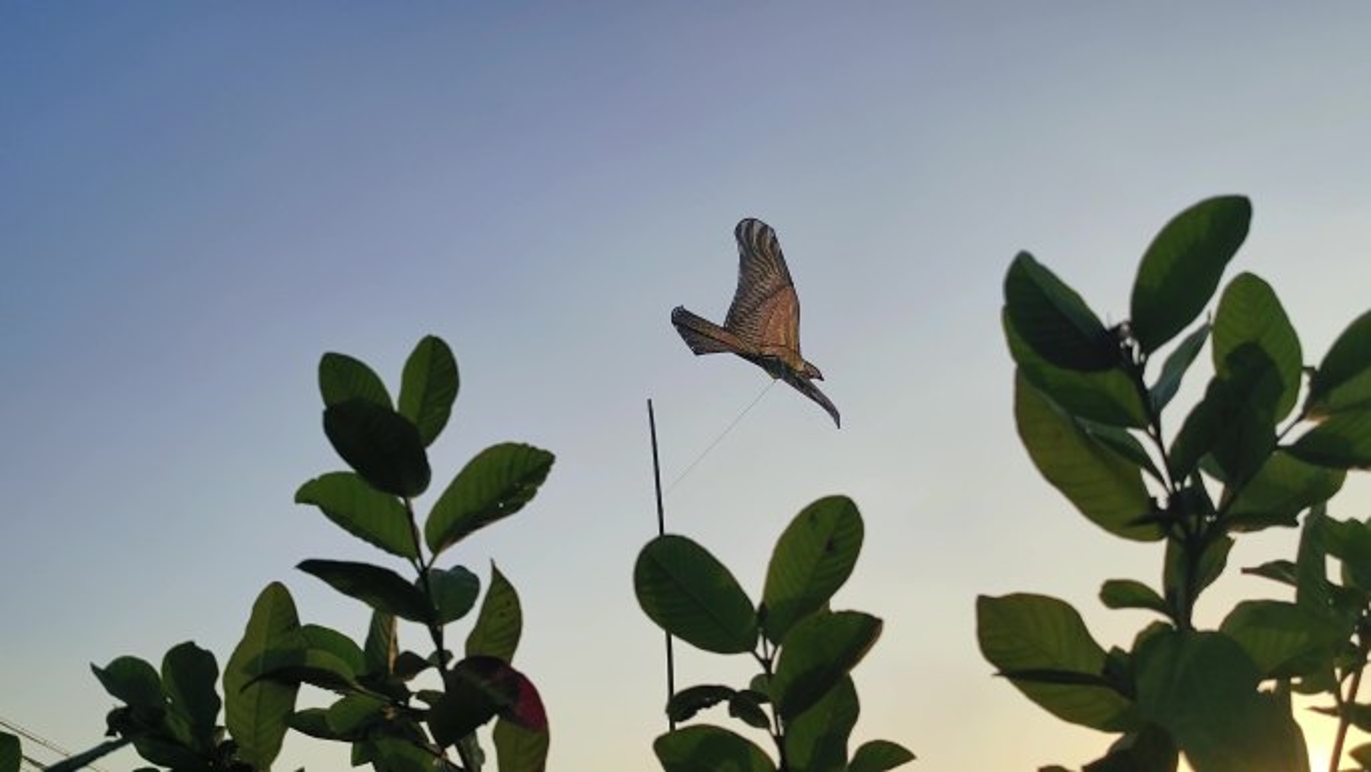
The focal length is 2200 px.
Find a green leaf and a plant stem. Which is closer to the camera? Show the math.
Green leaf: at (1083, 468), depth ~ 103.6 cm
Plant stem: at (425, 588), depth ~ 114.0 cm
Comparison: 103.6 < 114.0
Closer: green leaf
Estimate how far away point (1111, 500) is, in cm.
103.5
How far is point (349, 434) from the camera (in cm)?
110.7
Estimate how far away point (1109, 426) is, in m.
1.034
